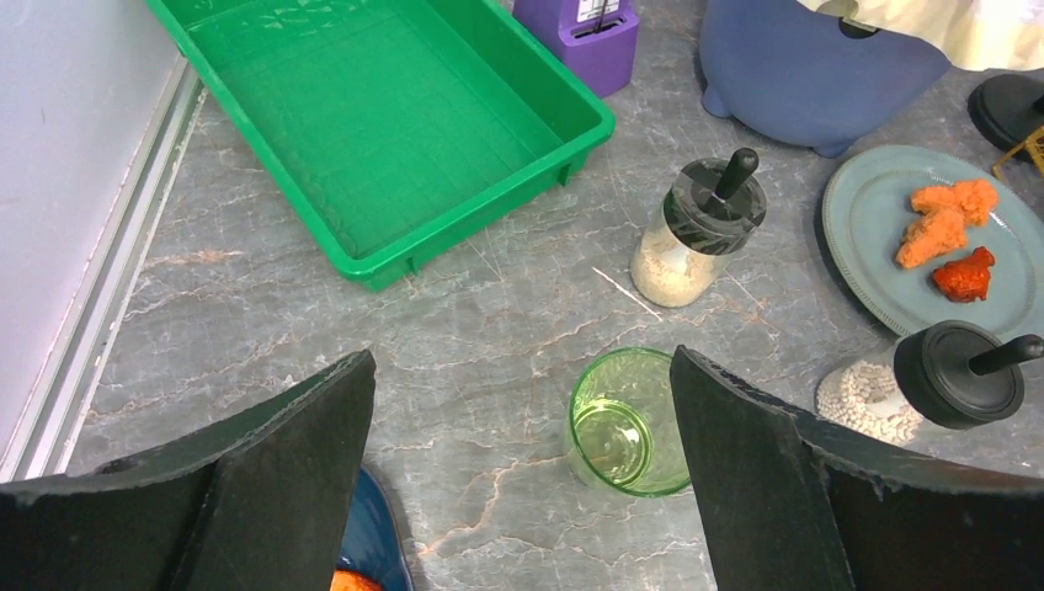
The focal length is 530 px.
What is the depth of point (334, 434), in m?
0.116
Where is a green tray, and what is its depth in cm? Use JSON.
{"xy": [415, 117], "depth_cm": 47.7}
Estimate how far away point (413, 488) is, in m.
0.350
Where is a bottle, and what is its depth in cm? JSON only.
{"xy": [708, 214], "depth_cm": 33.3}
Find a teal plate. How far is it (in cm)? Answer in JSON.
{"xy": [868, 214], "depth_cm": 47.4}
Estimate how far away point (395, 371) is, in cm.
38.2
